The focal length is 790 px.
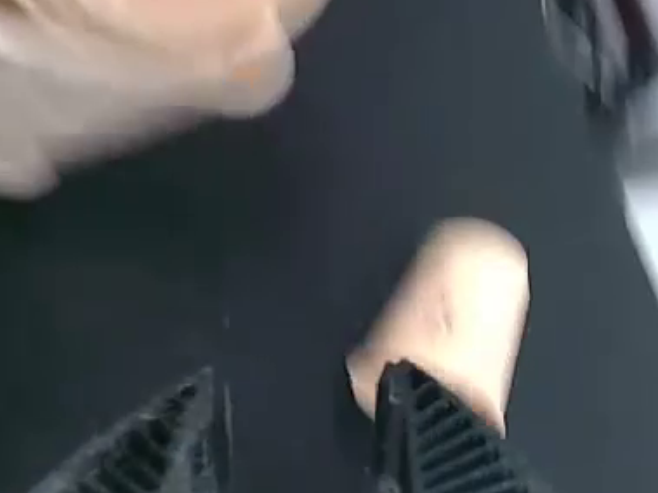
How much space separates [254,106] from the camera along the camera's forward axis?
1.176ft

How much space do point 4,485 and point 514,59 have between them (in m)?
0.354

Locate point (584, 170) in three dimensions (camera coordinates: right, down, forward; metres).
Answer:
(0.160, -0.047, 0.507)

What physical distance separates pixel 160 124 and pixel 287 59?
74mm

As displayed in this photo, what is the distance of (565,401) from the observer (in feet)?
1.599

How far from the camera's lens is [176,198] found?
332 millimetres

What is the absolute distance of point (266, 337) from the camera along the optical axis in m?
0.359

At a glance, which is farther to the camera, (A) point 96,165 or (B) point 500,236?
(B) point 500,236

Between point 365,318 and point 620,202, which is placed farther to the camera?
point 620,202

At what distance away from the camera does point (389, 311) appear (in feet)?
1.327

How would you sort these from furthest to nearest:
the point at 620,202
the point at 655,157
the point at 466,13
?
1. the point at 655,157
2. the point at 620,202
3. the point at 466,13

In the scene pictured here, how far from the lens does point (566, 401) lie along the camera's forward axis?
0.489 m

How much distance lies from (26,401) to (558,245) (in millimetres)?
328

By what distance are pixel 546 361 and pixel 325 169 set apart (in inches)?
7.68

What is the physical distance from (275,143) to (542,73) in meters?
0.202

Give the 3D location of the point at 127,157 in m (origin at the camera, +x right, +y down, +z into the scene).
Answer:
(-0.082, -0.036, 0.320)

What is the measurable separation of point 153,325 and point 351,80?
0.158 metres

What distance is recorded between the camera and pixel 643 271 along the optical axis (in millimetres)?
542

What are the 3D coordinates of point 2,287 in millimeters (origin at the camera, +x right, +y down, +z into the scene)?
(-120, 15, 286)

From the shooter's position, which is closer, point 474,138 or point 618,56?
point 474,138

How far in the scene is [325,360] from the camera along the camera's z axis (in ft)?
1.244

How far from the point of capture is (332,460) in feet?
1.246

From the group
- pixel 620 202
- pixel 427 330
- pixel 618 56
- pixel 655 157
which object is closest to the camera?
pixel 427 330
